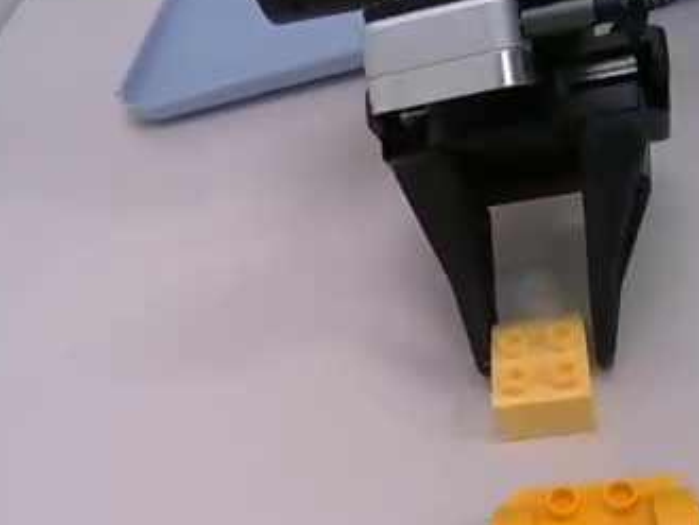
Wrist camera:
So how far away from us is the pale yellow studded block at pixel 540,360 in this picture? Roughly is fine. Approximately 11 in.
